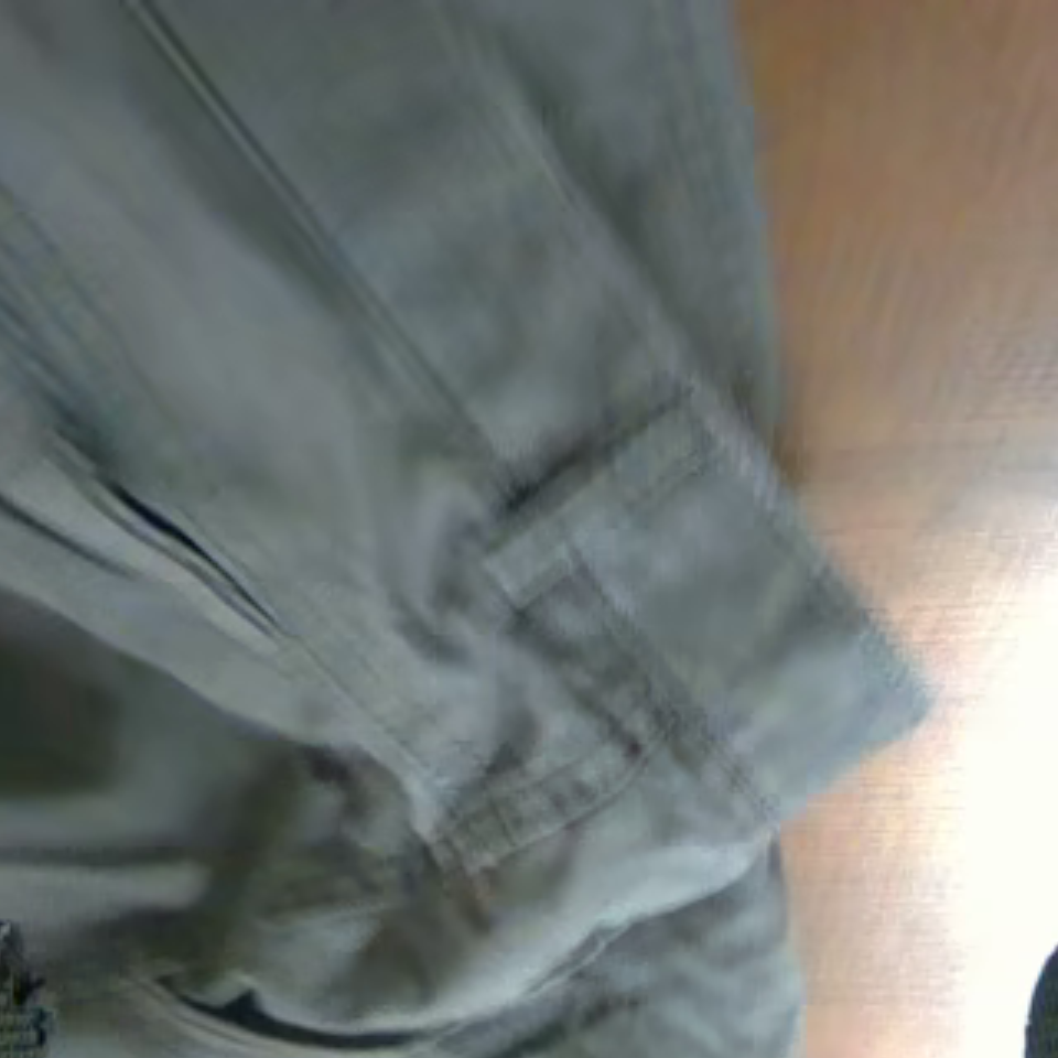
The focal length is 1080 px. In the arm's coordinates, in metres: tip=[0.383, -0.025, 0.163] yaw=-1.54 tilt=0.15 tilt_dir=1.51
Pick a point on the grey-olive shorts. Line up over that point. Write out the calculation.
Grey-olive shorts: at (312, 662)
Going straight down, the gripper lands at: (648, 454)
Error right in the image ≈ -0.084 m
Error up in the image ≈ -0.058 m
Image right, in the arm's axes = (cos(yaw), sin(yaw)) = (cos(-1.54), sin(-1.54)) = (0.031, -1.000)
Image up, in the arm's axes = (-sin(yaw), cos(yaw)) = (1.000, 0.031)
Move = error right × image right + error up × image up = -0.084 × (0.031, -1.000) + (-0.058) × (1.000, 0.031) = (-0.061, 0.082) m
Goal = tip + move = (0.383, -0.025) + (-0.061, 0.082) = (0.322, 0.057) m
Distance to move = √((-0.061)² + 0.082²) = 0.102 m
Lined up before moving (within 0.02 m)? 0.102 ≥ 0.02, so no
